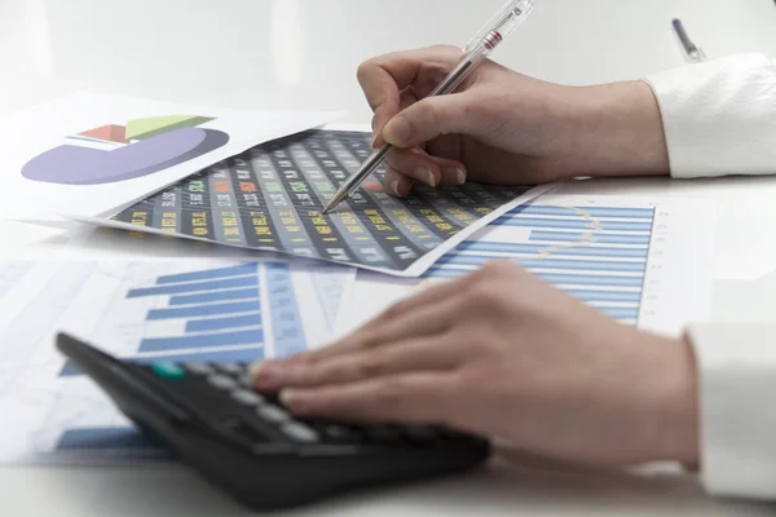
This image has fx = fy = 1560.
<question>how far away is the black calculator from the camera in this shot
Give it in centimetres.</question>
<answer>58.3 cm</answer>
